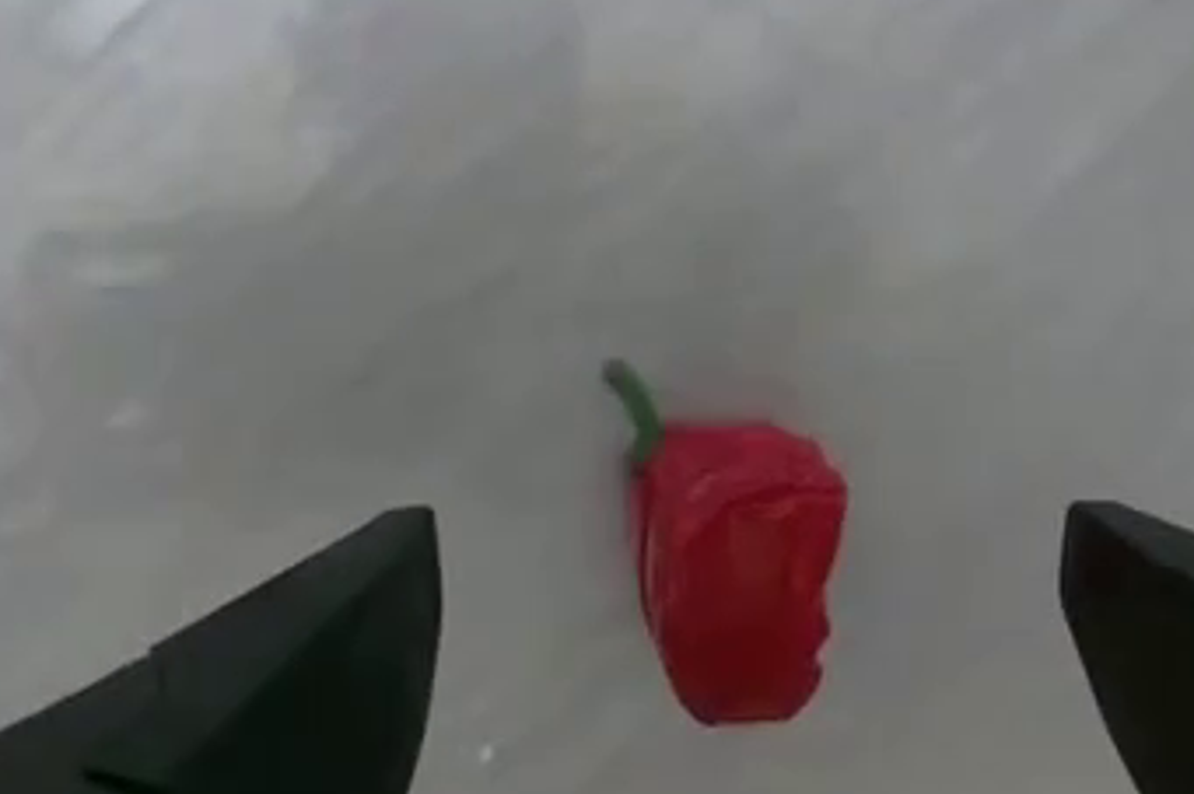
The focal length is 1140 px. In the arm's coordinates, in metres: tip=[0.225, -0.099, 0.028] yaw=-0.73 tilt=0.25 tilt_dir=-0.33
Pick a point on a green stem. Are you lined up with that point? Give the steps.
Green stem: at (642, 414)
Spot straight below the gripper: (700, 508)
Error right in the image ≈ -0.002 m
Error up in the image ≈ 0.005 m
Image right, in the arm's axes = (cos(yaw), sin(yaw)) = (cos(-0.73), sin(-0.73)) = (0.745, -0.667)
Image up, in the arm's axes = (-sin(yaw), cos(yaw)) = (0.667, 0.745)
Move = error right × image right + error up × image up = -0.002 × (0.745, -0.667) + 0.005 × (0.667, 0.745) = (0.002, 0.005) m
New position = tip + move = (0.225, -0.099) + (0.002, 0.005) = (0.227, -0.094) m
Distance to move = √(0.002² + 0.005²) = 0.005 m
Lined up (within 0.02 m)? 0.005 < 0.02, so yes
